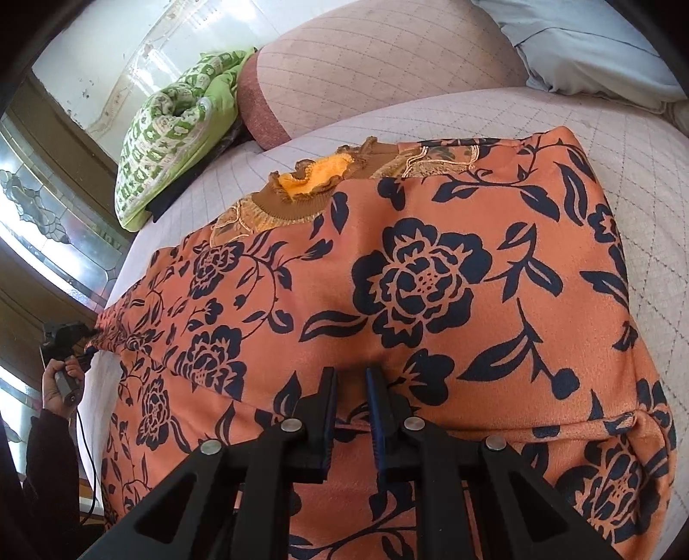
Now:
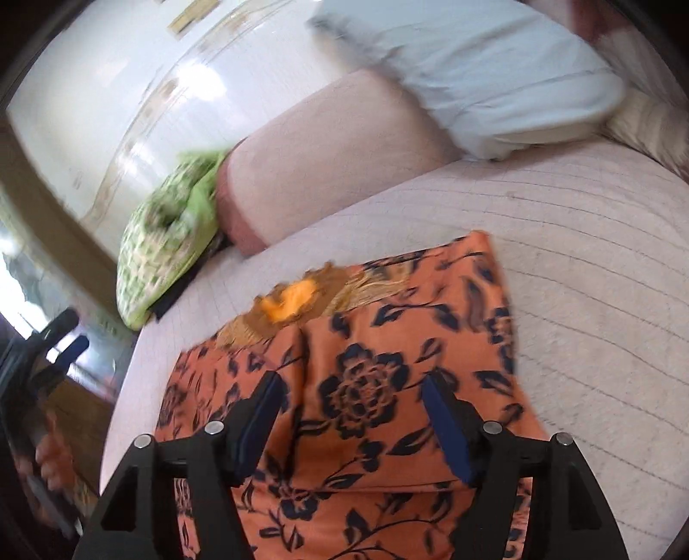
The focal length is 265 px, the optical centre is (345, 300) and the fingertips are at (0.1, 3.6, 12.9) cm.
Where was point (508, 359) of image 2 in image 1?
[622, 263]
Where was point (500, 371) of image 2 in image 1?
[615, 275]
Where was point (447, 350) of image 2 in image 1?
[544, 239]
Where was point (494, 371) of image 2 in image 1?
[608, 274]
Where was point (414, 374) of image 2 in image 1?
[497, 264]
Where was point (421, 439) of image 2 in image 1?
[512, 356]
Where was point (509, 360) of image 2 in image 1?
[623, 265]
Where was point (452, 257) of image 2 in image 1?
[538, 145]
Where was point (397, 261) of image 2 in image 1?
[462, 144]
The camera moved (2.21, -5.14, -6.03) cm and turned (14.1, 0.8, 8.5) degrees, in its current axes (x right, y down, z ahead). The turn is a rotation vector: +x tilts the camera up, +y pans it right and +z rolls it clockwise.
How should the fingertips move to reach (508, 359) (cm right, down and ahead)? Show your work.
In image 1: (622, 263)
Lens distortion: too large to triangulate
Depth by eye ≈ 13.8 cm
Right of the camera ≈ 10.0 cm
Down from the camera ≈ 3.6 cm
Offset = (right, down, depth) - fingertips = (10.0, 3.6, 13.8) - (0.1, 3.6, 12.9) = (9.9, 0.0, 0.9) cm
If I closed now, would that point be between the fingertips? no
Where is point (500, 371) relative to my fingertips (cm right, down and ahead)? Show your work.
In image 1: (615, 275)
Lens distortion: too large to triangulate
Depth by eye ≈ 13.5 cm
Right of the camera ≈ 9.3 cm
Down from the camera ≈ 4.3 cm
Offset = (right, down, depth) - fingertips = (9.3, 4.3, 13.5) - (0.1, 3.6, 12.9) = (9.2, 0.7, 0.6) cm
If I closed now, would that point be between the fingertips? no
